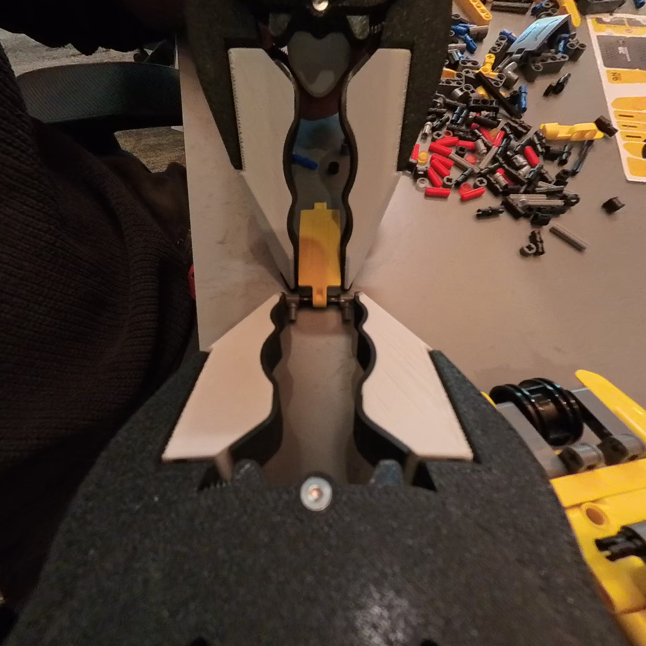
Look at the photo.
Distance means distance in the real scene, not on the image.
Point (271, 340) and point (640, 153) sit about 29cm from each other.
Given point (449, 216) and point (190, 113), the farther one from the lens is point (190, 113).
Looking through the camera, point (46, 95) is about 30cm away.
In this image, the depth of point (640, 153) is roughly 19cm.
